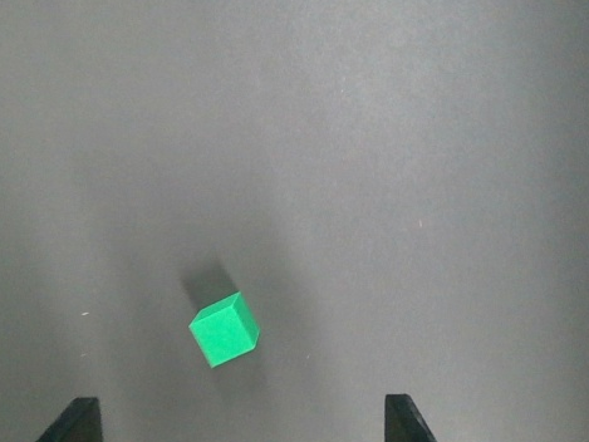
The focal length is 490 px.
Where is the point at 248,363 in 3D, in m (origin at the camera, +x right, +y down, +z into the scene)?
(-0.036, 0.111, 0.371)

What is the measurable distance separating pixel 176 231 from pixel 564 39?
0.297m

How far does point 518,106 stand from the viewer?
1.116 feet

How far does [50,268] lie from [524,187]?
1.165 feet

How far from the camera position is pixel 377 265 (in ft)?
1.174

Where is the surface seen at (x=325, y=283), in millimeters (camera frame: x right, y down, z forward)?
(23, 46, 361)

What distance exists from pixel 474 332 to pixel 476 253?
0.060m

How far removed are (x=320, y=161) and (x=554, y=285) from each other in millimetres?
191

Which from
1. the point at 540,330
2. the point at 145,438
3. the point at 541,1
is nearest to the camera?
the point at 541,1

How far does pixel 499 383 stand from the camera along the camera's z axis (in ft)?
1.200

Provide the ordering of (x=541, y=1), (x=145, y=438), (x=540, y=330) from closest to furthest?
(x=541, y=1), (x=540, y=330), (x=145, y=438)

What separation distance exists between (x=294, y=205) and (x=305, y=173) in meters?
0.024

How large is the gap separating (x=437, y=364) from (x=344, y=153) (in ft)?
0.566

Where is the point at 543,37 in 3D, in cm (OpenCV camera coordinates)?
(16.5, -12.2, 33.4)

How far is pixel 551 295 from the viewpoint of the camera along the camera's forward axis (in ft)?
1.167

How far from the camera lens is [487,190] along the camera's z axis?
348 mm

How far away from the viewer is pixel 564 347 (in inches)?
14.18

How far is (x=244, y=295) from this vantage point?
14.36 inches

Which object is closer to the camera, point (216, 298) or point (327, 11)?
point (327, 11)

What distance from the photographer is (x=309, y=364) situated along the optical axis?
1.212ft

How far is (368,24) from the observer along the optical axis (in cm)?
33.7

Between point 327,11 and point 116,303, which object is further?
point 116,303

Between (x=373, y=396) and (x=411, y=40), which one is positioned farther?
(x=373, y=396)
